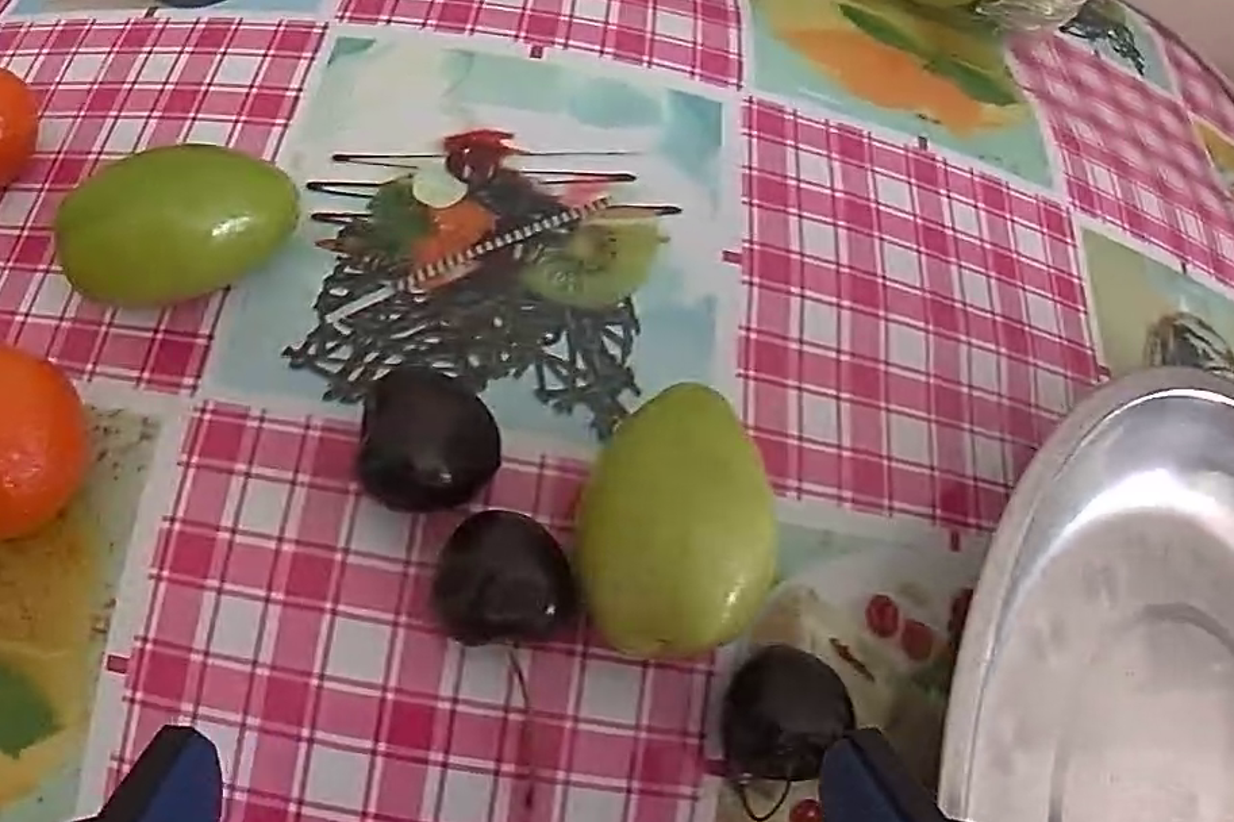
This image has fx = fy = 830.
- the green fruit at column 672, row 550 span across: 4 cm
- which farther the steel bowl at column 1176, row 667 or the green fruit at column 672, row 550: The steel bowl
